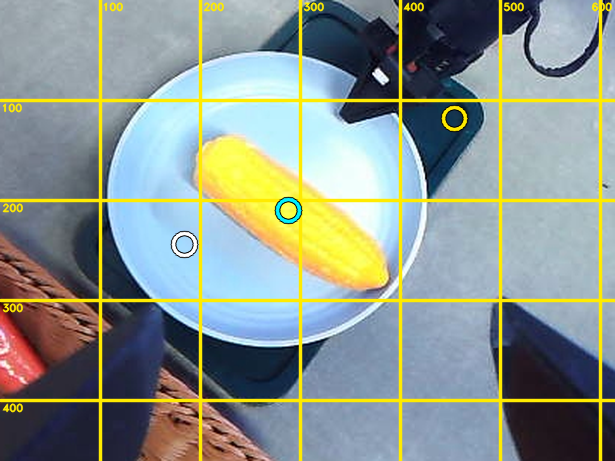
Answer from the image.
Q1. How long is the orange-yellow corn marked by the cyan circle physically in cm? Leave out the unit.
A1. 13.9

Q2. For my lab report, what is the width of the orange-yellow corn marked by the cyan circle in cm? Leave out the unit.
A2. 4.5

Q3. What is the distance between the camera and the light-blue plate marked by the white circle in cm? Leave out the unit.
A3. 44.2

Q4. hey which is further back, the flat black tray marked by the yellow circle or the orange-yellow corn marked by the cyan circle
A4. flat black tray

